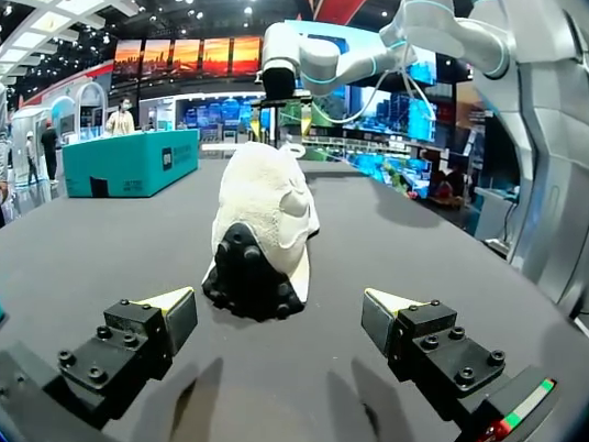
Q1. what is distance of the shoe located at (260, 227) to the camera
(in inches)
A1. ~5.8 inches.

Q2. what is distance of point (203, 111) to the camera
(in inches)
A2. ~166.6 inches.

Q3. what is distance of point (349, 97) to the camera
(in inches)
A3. ~93.1 inches.

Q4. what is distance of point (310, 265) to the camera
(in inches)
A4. ~9.8 inches.

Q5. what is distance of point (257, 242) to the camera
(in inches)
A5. ~5.8 inches.

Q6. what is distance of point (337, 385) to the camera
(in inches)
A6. ~4.5 inches.

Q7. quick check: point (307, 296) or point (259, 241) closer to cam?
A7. Point (259, 241).

